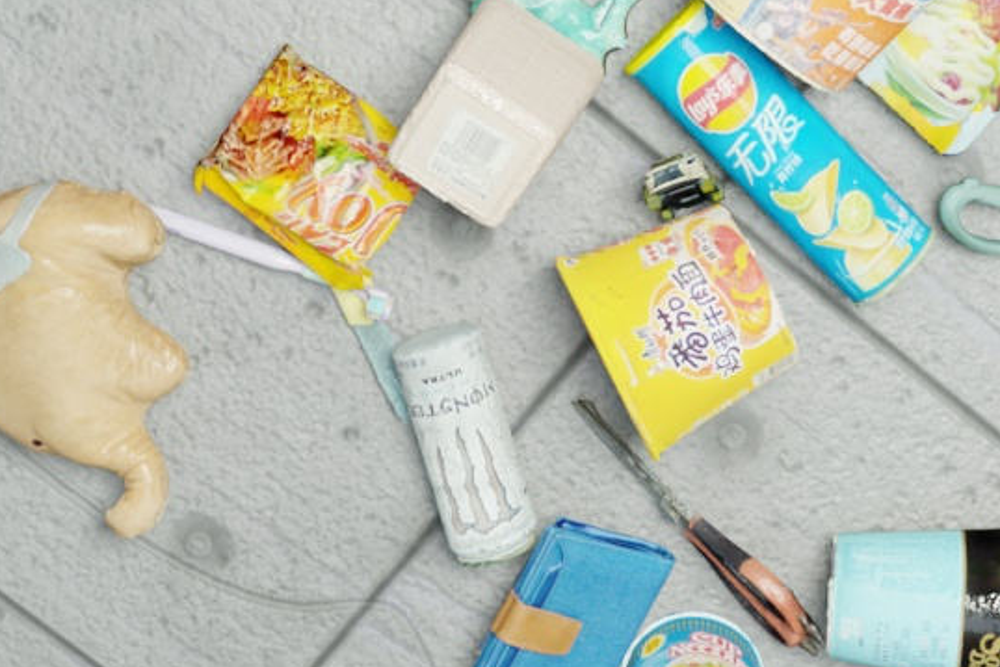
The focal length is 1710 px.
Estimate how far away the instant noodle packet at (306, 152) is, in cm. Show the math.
Edges: (236, 112), (396, 227)
Real size parallel to the image plane ≈ 12.2 cm
Size in the image = √((396 − 236)² + (227 − 112)²) = 197 px
Depth = focal length × real size / size in the image = 1710 × 12.2 / 197 = 105.9 cm
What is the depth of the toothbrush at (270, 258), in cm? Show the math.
Edges: (152, 211), (390, 314)
Real size parallel to the image plane ≈ 16.3 cm
Size in the image = √((390 − 152)² + (314 − 211)²) = 259 px
Depth = focal length × real size / size in the image = 1710 × 16.3 / 259 = 107.6 cm
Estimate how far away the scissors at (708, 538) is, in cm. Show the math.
Edges: (573, 402), (823, 652)
Real size parallel to the image plane ≈ 22.5 cm
Size in the image = √((823 − 573)² + (652 − 402)²) = 354 px
Depth = focal length × real size / size in the image = 1710 × 22.5 / 354 = 108.7 cm
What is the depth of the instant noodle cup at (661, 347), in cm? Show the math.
Edges: (560, 256), (660, 457)
Real size parallel to the image plane ≈ 13.7 cm
Size in the image = √((660 − 560)² + (457 − 256)²) = 225 px
Depth = focal length × real size / size in the image = 1710 × 13.7 / 225 = 104.1 cm
